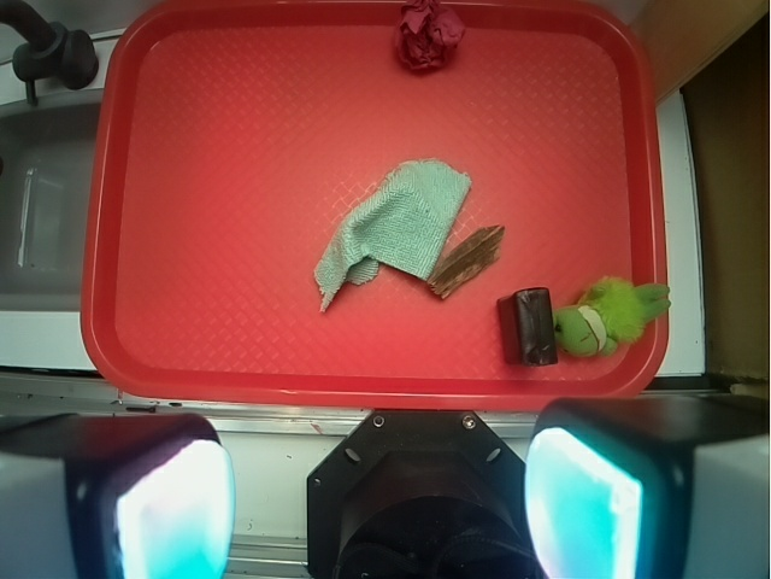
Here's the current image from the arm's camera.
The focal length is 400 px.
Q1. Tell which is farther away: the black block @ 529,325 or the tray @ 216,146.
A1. the tray

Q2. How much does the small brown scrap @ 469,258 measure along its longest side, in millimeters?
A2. 69 millimeters

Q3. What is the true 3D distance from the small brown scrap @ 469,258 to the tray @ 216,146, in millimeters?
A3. 212 millimeters

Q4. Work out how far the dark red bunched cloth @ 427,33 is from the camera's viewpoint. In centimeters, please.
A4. 29 centimeters

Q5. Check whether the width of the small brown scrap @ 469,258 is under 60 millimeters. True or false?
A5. true

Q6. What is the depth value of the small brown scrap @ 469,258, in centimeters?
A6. 29 centimeters

